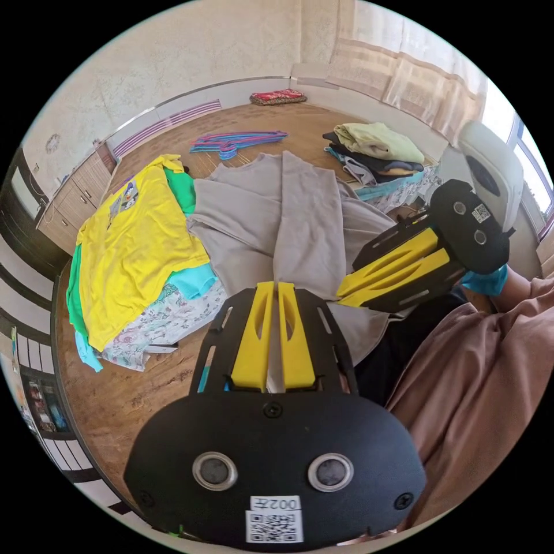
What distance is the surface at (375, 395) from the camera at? Maybe 0.155 metres.
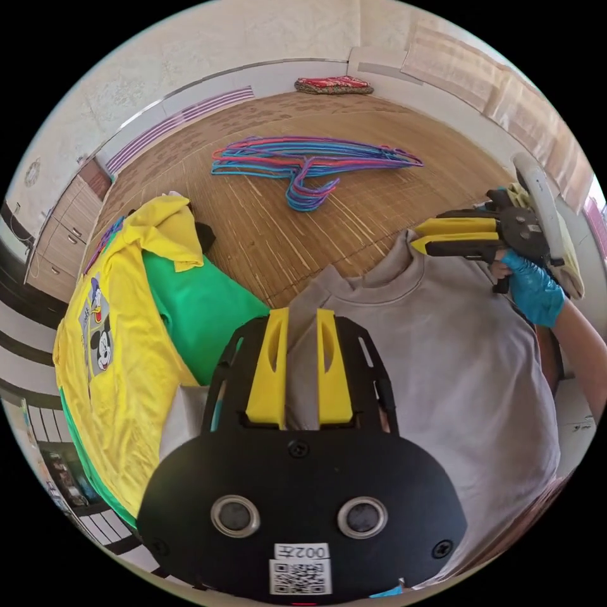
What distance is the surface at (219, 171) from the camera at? Maybe 0.363 metres.
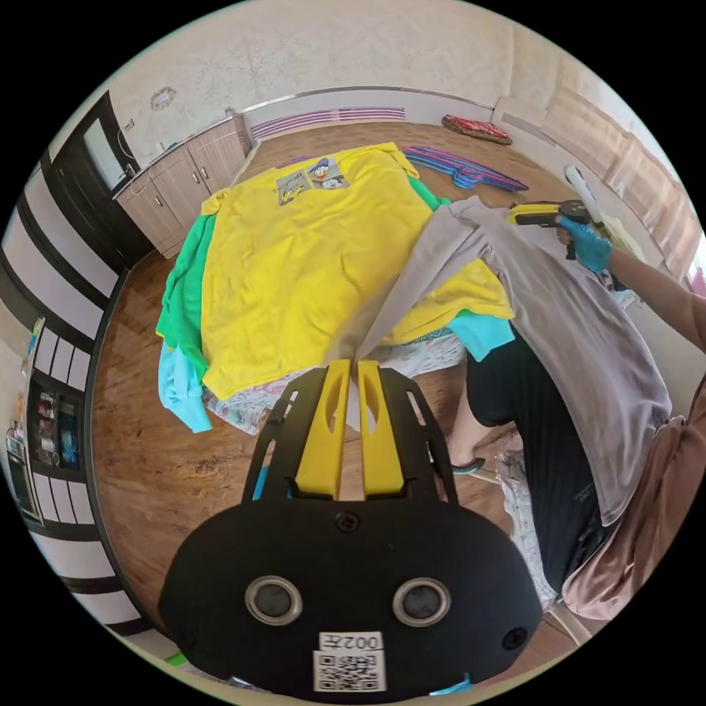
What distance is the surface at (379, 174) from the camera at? Maybe 0.367 metres.
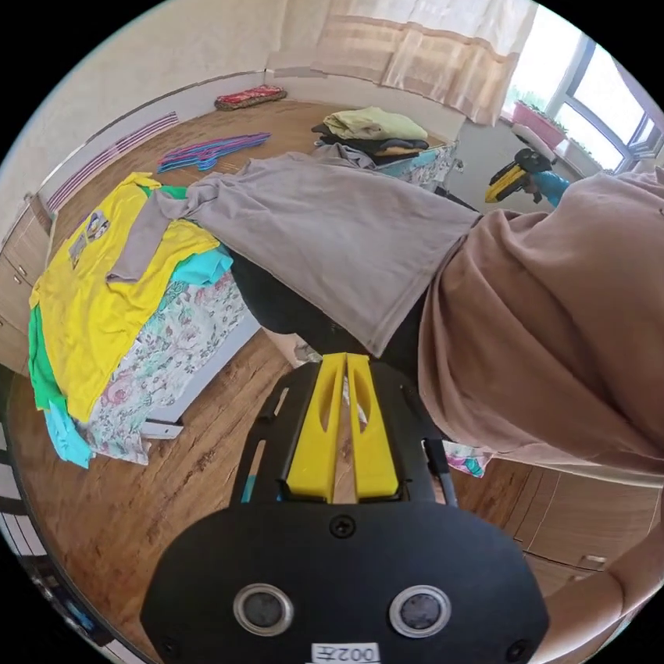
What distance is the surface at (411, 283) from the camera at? Maybe 0.267 metres.
